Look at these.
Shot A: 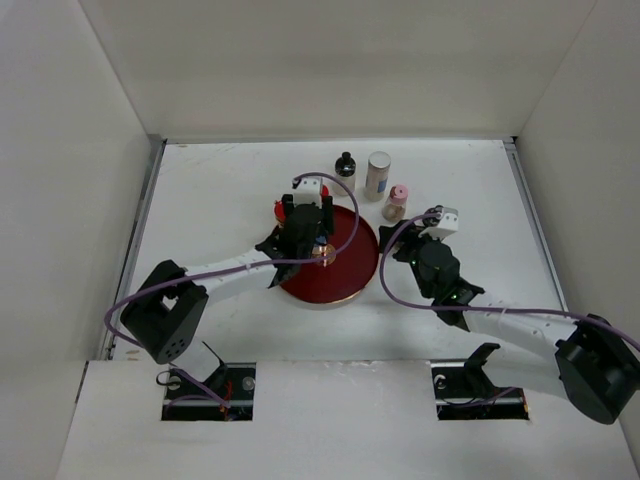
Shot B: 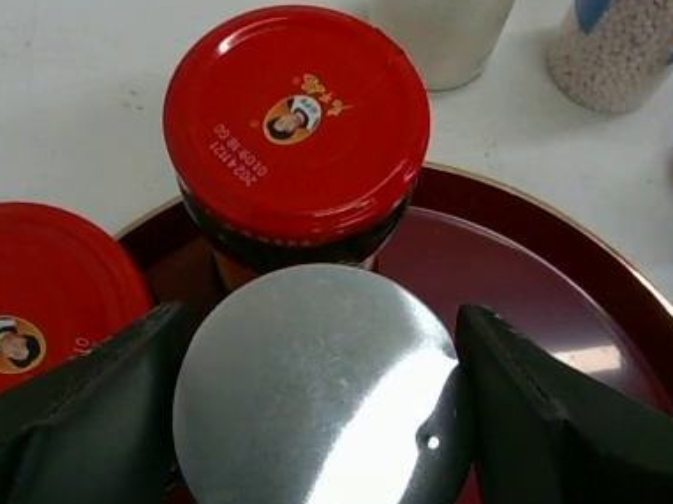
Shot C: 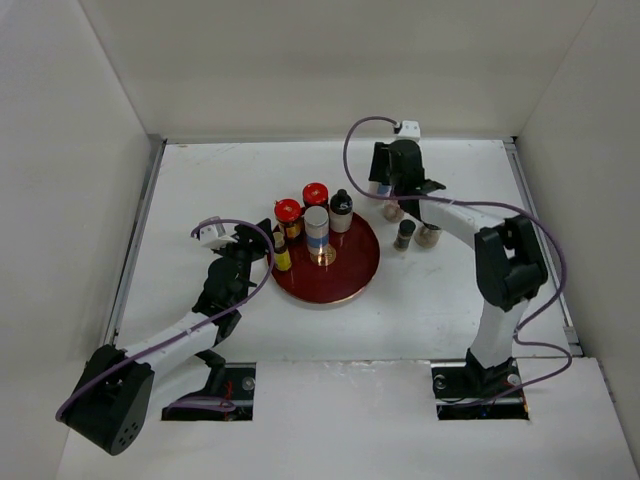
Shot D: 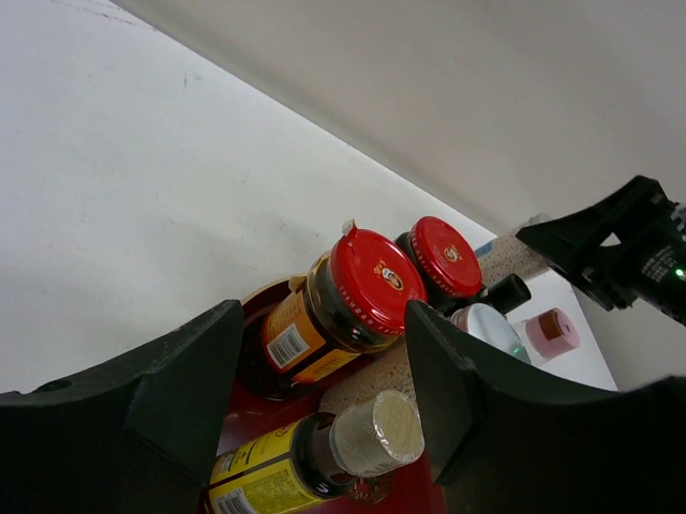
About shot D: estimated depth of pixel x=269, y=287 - 0.332 m
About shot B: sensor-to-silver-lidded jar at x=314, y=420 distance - 0.115 m
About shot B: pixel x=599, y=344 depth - 0.294 m
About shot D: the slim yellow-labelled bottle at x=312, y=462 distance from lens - 0.179 m
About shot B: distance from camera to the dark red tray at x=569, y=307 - 0.299 m
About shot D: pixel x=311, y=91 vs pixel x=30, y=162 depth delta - 0.276 m
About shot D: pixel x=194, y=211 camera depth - 0.359 m
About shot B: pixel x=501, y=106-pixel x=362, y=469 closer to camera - pixel x=362, y=469
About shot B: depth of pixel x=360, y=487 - 0.111 m
